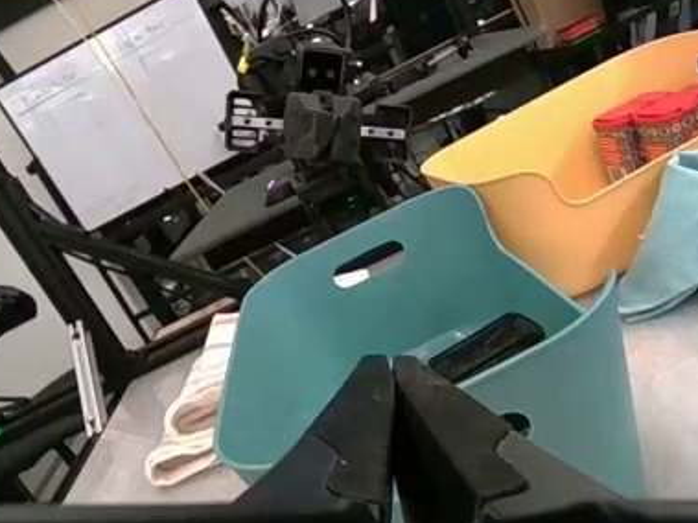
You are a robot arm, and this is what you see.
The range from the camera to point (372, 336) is 44.1 centimetres.
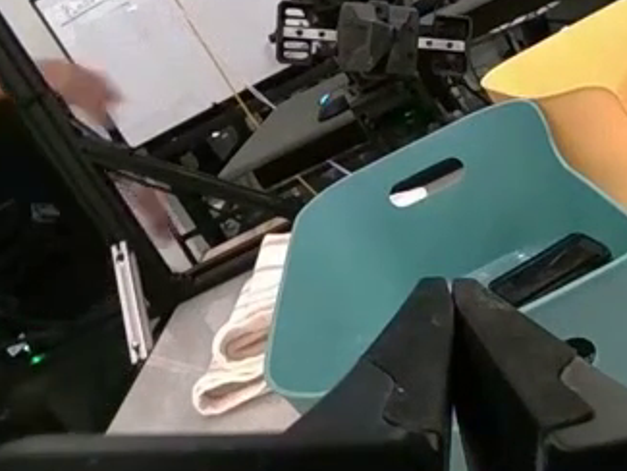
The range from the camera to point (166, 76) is 305.4 centimetres.
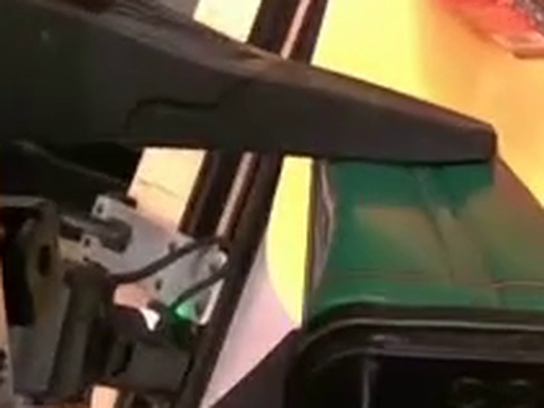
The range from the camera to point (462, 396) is 6.7 centimetres.
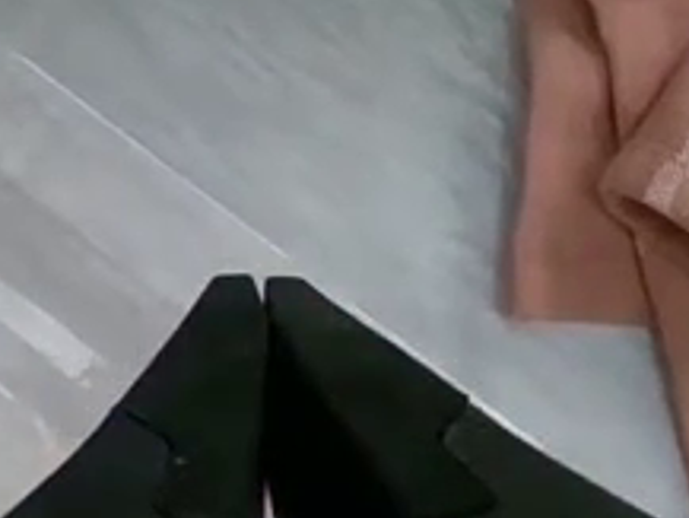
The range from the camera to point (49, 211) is 29.7 centimetres.
